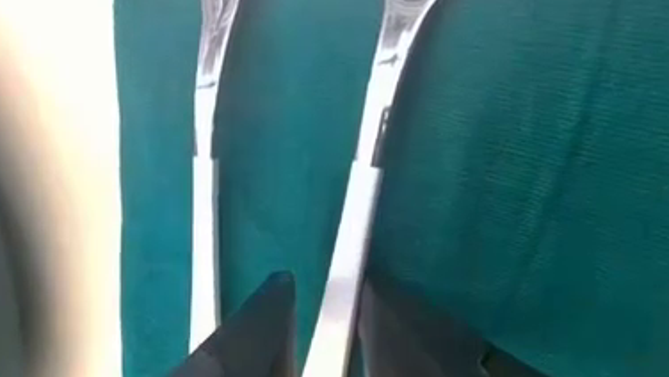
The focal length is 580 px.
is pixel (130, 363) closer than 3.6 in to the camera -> No
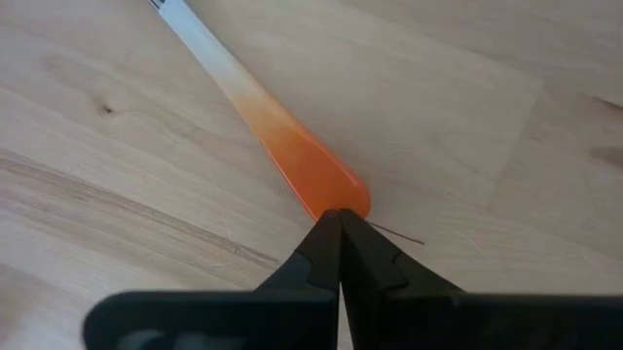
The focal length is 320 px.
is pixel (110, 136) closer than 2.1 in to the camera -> No
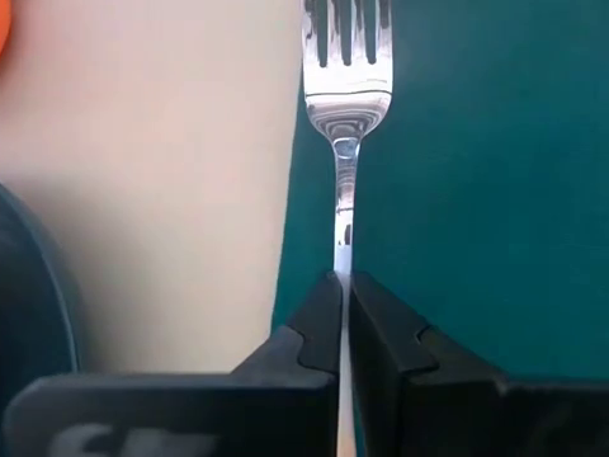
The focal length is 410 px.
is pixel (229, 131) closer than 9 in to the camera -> Yes
